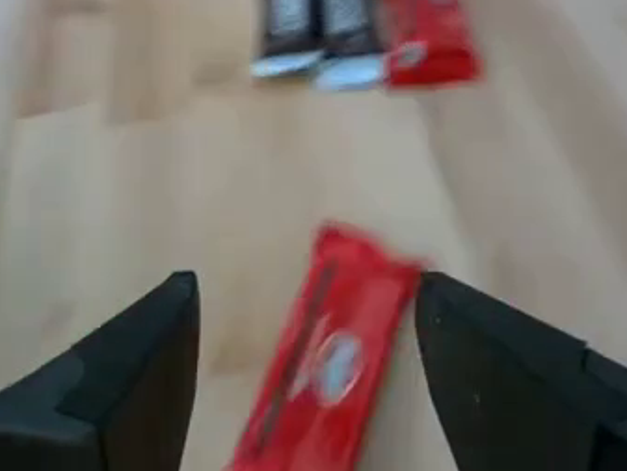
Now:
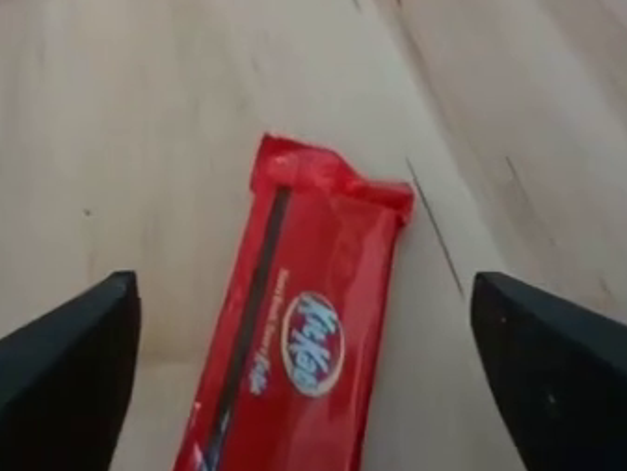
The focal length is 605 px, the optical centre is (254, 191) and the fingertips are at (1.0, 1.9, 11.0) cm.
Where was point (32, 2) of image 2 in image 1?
[177, 117]
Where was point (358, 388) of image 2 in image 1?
[363, 399]
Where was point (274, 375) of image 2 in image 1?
[309, 386]
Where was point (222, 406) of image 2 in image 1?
[274, 402]
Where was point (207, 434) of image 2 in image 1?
[262, 416]
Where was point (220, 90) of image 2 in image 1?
[299, 187]
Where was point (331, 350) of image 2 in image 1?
[349, 373]
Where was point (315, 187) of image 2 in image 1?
[353, 262]
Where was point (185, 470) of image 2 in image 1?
[248, 437]
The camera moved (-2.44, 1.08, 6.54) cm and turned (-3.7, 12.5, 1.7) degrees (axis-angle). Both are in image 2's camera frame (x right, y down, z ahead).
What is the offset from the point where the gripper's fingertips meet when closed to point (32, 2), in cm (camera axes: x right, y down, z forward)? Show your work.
Same point in image 1: (177, 117)
Lens distortion: small
Without the rotation = (177, 117) rotated by (3.7, -12.5, -1.7) degrees = (32, 76)
Parallax in y = 76 - 2 = 74 px
Pixels from centre = 76 - 191 = -115 px
Depth = (focal length · move down - pixels from centre · move ahead) / parallax = (605 · 1.08 - (-115) · 6.54) / 74 = (653.4 - (-752.1)) / 74 = 1405.5 / 74 = 19.0 cm
Right of the camera = (x - centre x) · depth / focal length = (32 - 254) · 19.0 / 605 = -7.0 cm
Down from the camera = (y - centre y) · depth / focal length = (2 - 191) · 19.0 / 605 = -5.9 cm
From the fingertips = (right, down, depth) - fingertips = (-7.0, -5.9, 19.0) - (1.0, 1.9, 11.0) = (-8.0, -7.8, 8.0) cm
Is that point where the fingertips would close? no
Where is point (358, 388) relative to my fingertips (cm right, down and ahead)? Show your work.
Same point in image 1: (363, 399)
Lens distortion: small
Without the rotation = (363, 399) rotated by (3.7, -12.5, -1.7) degrees = (234, 352)
Parallax in x = 234 - 358 = -124 px
Pixels from centre = 234 - 254 = -20 px
Depth = (focal length · move right - pixels from centre · move ahead) / parallax = (605 · (-2.44) - (-20) · 6.54) / (-124) = (-1476.2 - (-130.8)) / (-124) = -1345.4 / (-124) = 10.9 cm
Right of the camera = (x - centre x) · depth / focal length = (358 - 254) · 10.9 / 605 = 1.9 cm
Down from the camera = (y - centre y) · depth / focal length = (388 - 191) · 10.9 / 605 = 3.5 cm
From the fingertips = (right, down, depth) - fingertips = (1.9, 3.5, 10.9) - (1.0, 1.9, 11.0) = (0.9, 1.6, -0.1) cm
Is that point where the fingertips would close? maybe
